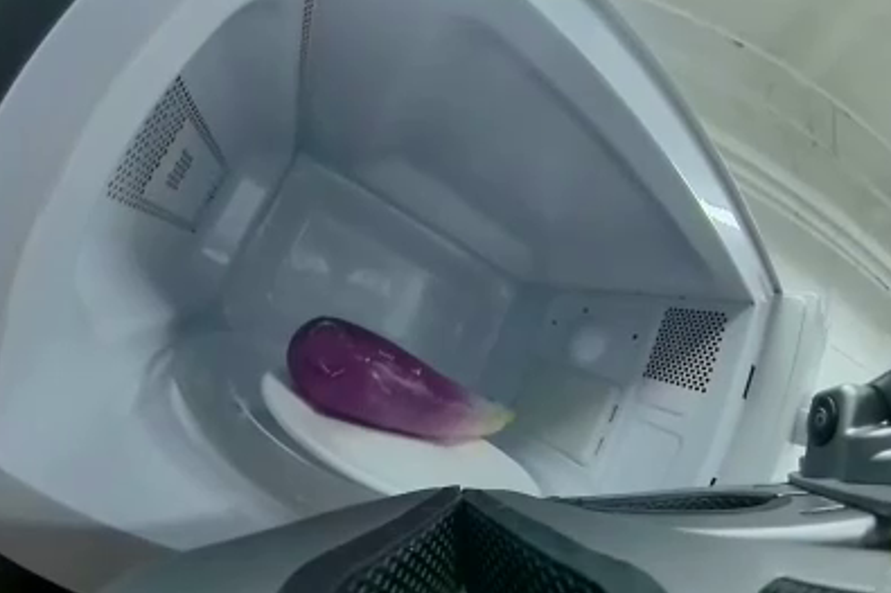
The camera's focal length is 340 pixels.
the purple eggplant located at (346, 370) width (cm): 4
